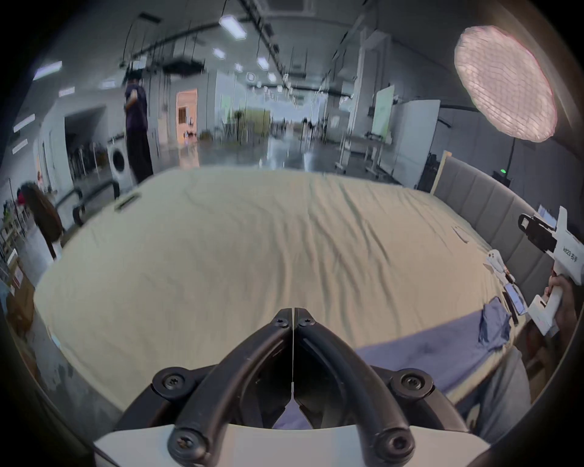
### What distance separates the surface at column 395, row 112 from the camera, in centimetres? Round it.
287 cm

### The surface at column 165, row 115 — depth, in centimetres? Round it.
454 cm

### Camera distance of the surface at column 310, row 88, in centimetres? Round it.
511 cm

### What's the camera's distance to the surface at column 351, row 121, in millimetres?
4916 mm

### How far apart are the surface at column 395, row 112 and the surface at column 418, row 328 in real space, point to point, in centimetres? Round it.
449 cm

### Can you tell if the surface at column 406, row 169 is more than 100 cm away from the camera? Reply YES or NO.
YES

